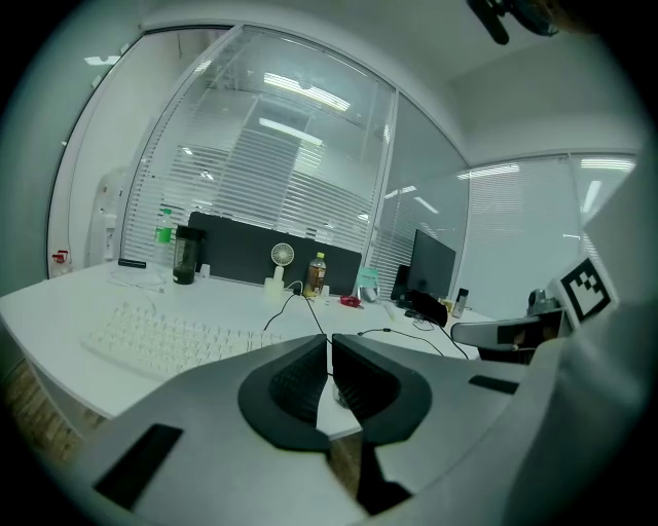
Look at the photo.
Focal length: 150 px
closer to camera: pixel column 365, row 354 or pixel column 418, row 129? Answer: Pixel column 365, row 354
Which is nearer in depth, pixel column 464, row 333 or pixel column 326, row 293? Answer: Pixel column 464, row 333
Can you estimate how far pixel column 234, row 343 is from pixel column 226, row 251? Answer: 16.9 in
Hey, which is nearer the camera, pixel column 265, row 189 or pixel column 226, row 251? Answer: Pixel column 226, row 251
